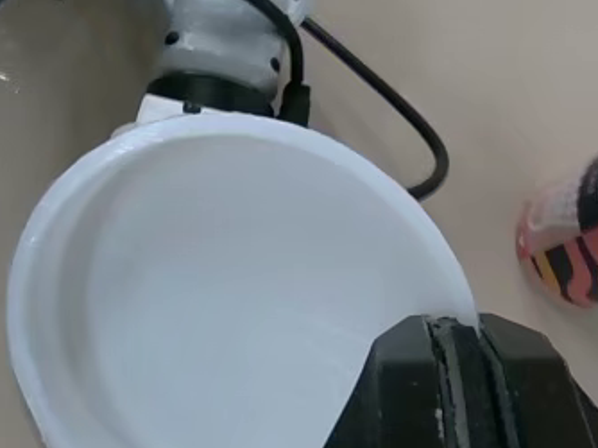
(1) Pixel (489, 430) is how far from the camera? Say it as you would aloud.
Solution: Six centimetres
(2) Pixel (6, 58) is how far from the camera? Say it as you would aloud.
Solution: Thirty-one centimetres
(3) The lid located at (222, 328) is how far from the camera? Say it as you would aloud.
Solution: Eleven centimetres
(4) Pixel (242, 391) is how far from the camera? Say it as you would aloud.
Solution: Eleven centimetres
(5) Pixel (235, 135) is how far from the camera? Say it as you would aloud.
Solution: Ten centimetres
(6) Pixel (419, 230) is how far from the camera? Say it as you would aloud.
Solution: Ten centimetres
